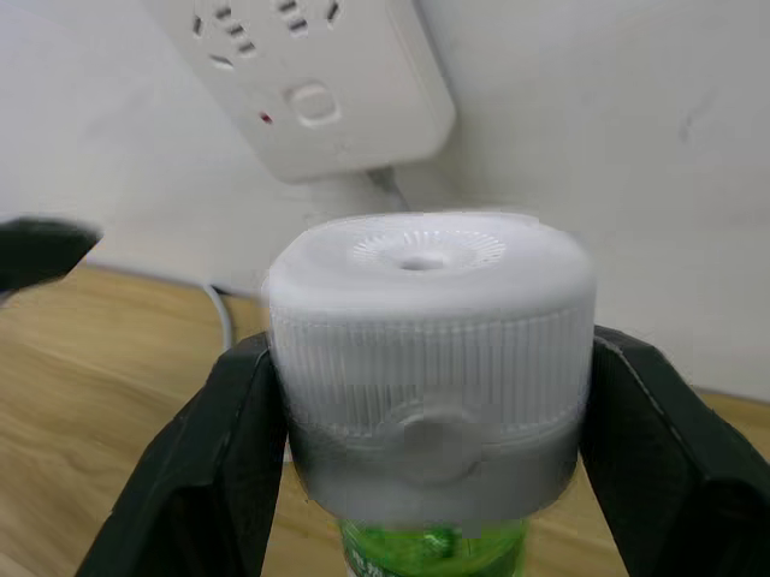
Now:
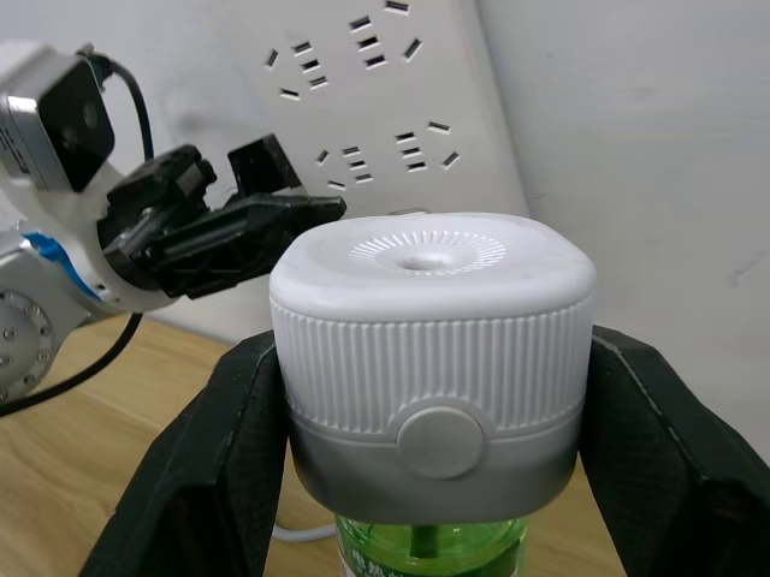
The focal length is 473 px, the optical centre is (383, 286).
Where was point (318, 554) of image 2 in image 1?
[282, 482]
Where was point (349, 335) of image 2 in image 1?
moved
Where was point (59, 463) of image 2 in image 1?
[18, 421]
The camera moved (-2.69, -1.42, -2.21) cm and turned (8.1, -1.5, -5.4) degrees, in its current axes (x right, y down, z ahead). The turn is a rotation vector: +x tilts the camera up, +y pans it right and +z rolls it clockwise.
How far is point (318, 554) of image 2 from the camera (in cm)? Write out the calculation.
In image 1: (282, 482)
Lens distortion: small
Without the rotation = (282, 482) rotated by (-8.1, 1.5, 5.4) degrees = (266, 553)
Shift in x = 266 − 318 = -52 px
Pixels from centre = 266 − 383 = -117 px
Depth = (focal length × move right − pixels from centre × move ahead) / shift = (473 × (-2.69) − (-117) × (-2.21)) / (-52) = (-1272.37 − 258.57) / (-52) = -1530.94 / (-52) = 29.4 cm
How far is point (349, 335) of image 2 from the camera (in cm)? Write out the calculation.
In image 1: it moved, so can't triangulate
Depth ≈ 6.8 cm
